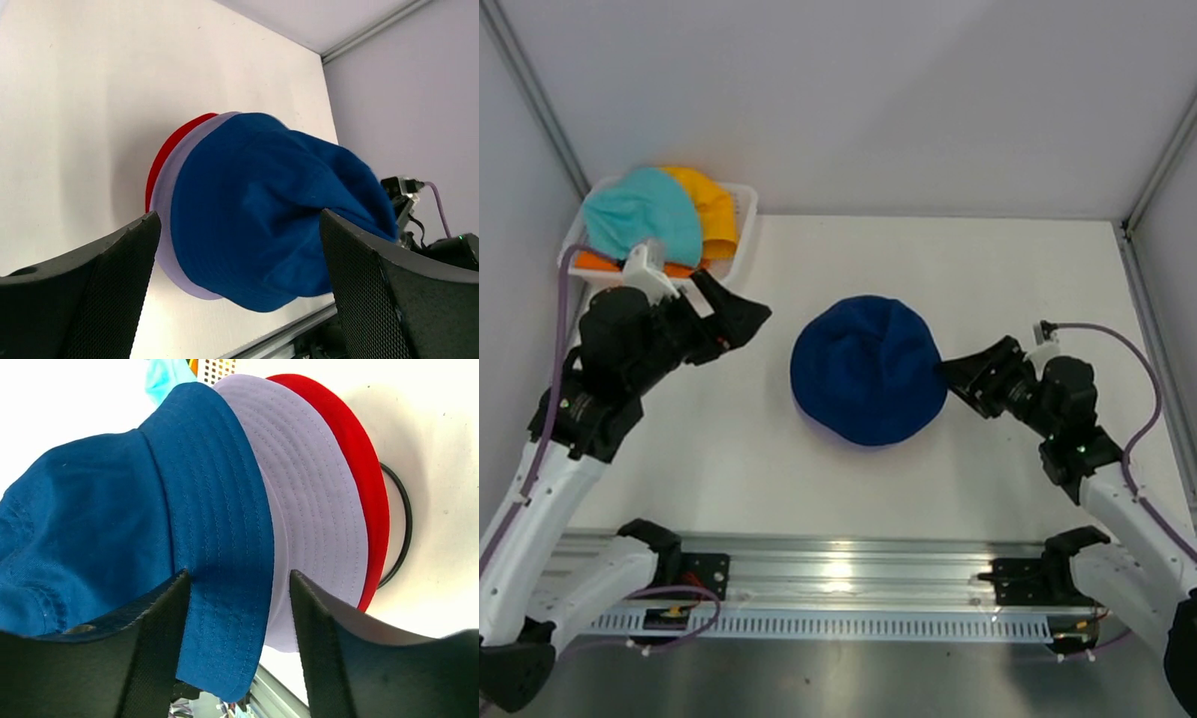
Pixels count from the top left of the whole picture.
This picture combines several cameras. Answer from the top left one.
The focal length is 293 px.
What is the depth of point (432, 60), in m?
0.745
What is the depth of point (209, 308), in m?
0.470
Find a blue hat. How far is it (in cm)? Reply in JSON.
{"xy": [262, 209], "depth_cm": 26.8}
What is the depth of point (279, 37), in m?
0.782
